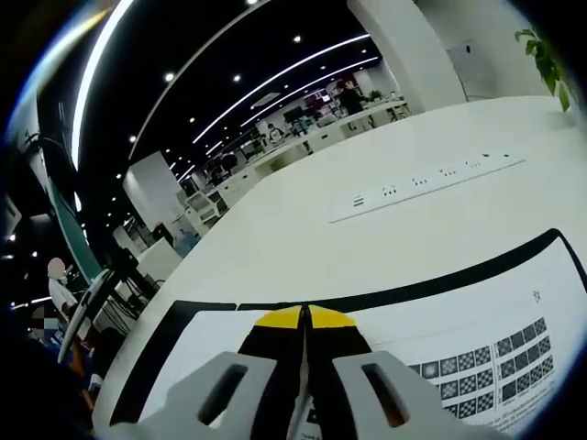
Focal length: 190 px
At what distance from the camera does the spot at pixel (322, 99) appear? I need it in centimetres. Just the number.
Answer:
402.4
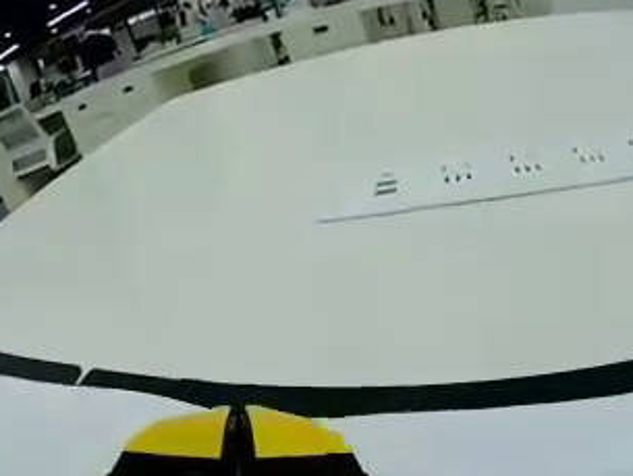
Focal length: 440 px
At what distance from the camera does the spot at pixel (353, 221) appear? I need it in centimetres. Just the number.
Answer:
23.4
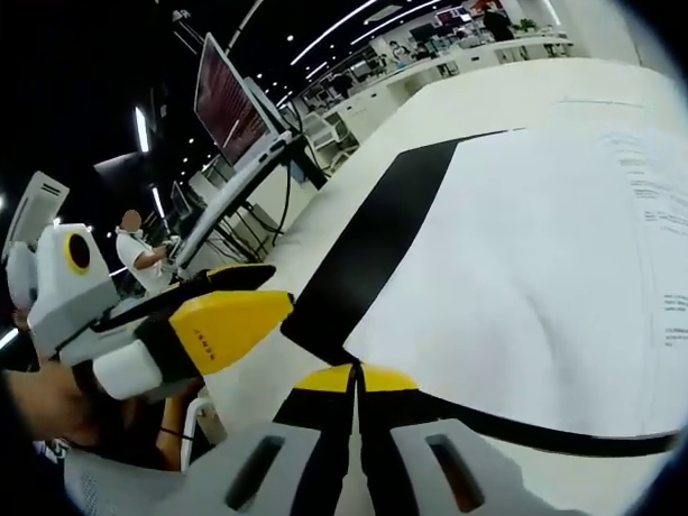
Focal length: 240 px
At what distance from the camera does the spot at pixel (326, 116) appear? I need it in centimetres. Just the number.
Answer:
273.4
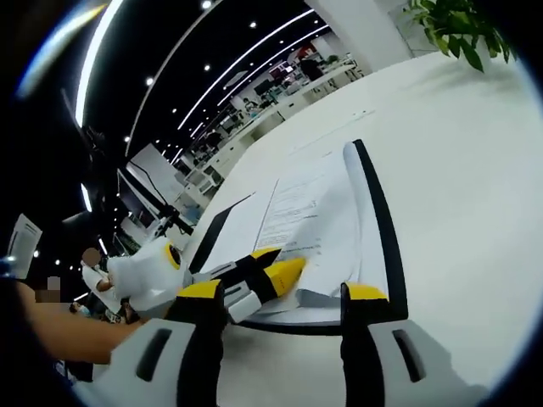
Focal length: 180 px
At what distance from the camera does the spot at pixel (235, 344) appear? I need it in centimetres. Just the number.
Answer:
17.2
